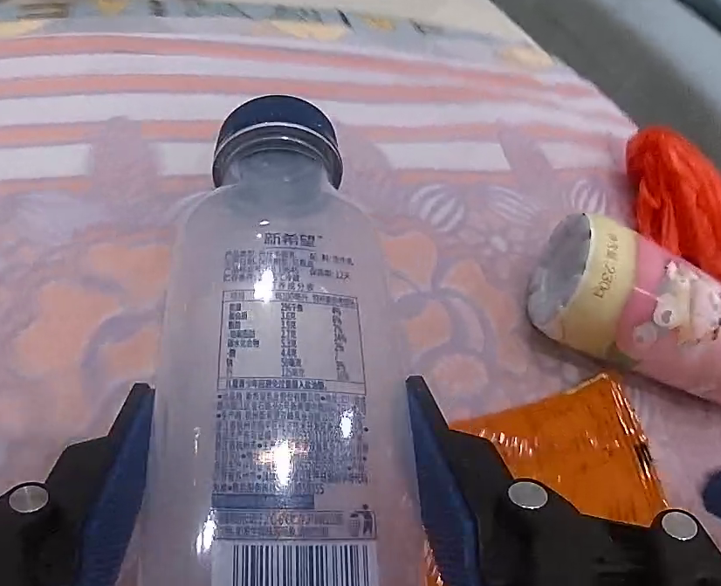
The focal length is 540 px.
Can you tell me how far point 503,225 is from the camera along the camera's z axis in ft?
0.781

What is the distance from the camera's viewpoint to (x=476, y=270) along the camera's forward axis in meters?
0.216

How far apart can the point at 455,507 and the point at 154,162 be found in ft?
0.573

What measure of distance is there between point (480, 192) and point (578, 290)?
8.9 centimetres

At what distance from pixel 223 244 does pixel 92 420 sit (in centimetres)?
6.4

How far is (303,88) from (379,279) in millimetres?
168

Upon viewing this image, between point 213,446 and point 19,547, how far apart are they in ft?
0.135

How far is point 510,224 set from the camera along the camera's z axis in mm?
241

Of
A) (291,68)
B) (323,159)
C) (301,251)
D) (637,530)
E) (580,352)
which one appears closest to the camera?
(637,530)

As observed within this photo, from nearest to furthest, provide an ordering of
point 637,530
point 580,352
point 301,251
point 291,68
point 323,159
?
point 637,530, point 301,251, point 323,159, point 580,352, point 291,68

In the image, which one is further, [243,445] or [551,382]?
[551,382]

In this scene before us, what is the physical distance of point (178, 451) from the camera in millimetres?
94

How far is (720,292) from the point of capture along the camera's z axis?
184 millimetres

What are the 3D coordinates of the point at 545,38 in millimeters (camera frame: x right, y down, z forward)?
(334, -426, 817)

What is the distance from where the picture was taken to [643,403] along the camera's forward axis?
20.1 centimetres

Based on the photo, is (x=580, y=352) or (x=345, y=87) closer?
(x=580, y=352)

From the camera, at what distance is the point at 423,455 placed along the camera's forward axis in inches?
3.93

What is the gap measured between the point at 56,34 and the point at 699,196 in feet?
1.177

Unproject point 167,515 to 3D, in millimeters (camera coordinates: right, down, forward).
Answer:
(-34, 42, 89)

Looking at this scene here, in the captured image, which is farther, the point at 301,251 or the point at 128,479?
the point at 301,251

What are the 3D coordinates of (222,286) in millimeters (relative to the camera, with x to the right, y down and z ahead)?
(-29, -1, 112)

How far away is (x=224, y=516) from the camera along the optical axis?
8.8cm

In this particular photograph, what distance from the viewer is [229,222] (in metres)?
0.126
